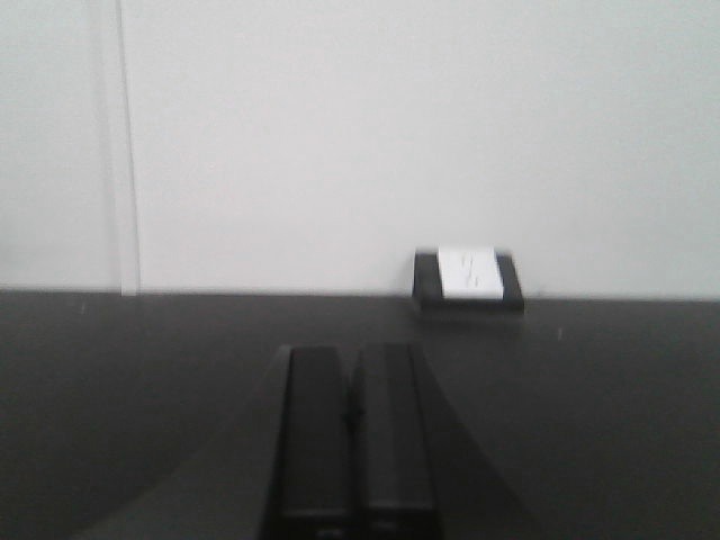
I need the actual distance from the surface at (650, 447) to the surface at (174, 455), not the on-screen one.
(a) 18.9 centimetres (b) 179.9 centimetres (c) 84.8 centimetres (d) 40.0 centimetres
=> (d) 40.0 centimetres
The surface at (371, 305) and the surface at (650, 447): which is further from the camera?
(a) the surface at (371, 305) (b) the surface at (650, 447)
=> (a) the surface at (371, 305)
Which object, the surface at (174, 455) or the surface at (637, 108), has more distance to the camera?
(a) the surface at (174, 455) (b) the surface at (637, 108)
=> (b) the surface at (637, 108)
What's the depth to the surface at (595, 234)?
(a) 85.5 centimetres (b) 42.4 centimetres
=> (a) 85.5 centimetres
From this vantage point, how far off is the surface at (371, 96)?
(a) 39.3 centimetres (b) 80.2 centimetres (c) 9.4 centimetres (d) 19.2 centimetres
=> (b) 80.2 centimetres
How far off is the surface at (524, 227) from whoever took this picture?
(a) 85.1 centimetres (b) 892.8 centimetres (c) 186.2 centimetres (d) 407.8 centimetres
=> (a) 85.1 centimetres
If you measured straight from the surface at (595, 234) to the surface at (637, 108) with a ruler, what would you get?
(a) 58.7 centimetres (b) 33.5 centimetres (c) 102.8 centimetres (d) 19.1 centimetres
=> (d) 19.1 centimetres
